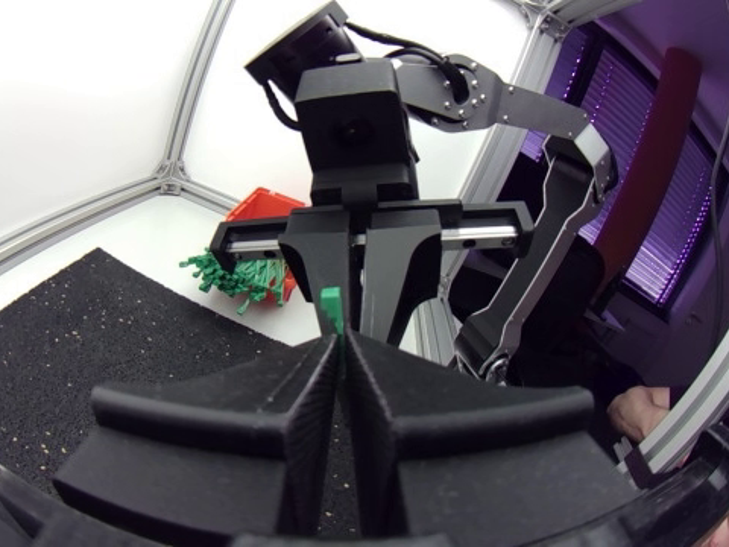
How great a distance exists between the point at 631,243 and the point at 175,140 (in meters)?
2.388

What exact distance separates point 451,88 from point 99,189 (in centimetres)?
69.4

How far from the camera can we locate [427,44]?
2.056ft

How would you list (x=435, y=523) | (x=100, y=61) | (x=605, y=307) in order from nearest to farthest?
(x=435, y=523) < (x=100, y=61) < (x=605, y=307)

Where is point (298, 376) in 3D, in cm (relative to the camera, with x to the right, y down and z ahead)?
(-1.3, 2.0, 6.4)

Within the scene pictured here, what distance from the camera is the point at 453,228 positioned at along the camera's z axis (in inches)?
6.32

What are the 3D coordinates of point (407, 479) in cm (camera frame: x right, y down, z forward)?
(0.5, 2.4, 3.5)

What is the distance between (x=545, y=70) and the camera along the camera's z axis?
0.595 meters

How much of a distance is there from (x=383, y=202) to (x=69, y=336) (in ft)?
1.350

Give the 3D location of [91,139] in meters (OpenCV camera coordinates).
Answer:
(-0.510, -0.244, 0.460)

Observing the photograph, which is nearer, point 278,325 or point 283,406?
point 283,406

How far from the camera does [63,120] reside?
36.3 cm

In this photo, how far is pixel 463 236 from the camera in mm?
158

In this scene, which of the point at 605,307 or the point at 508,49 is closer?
the point at 508,49

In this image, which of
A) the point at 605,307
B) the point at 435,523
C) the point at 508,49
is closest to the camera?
the point at 435,523

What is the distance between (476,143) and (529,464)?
0.784m

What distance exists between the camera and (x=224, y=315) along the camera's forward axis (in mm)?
491

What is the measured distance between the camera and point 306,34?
5.69 inches

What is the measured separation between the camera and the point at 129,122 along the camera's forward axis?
54.7cm

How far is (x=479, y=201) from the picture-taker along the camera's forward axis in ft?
2.408

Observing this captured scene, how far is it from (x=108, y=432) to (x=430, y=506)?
4.2cm

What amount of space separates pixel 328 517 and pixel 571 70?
2.918m

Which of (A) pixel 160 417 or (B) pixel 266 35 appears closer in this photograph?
(A) pixel 160 417
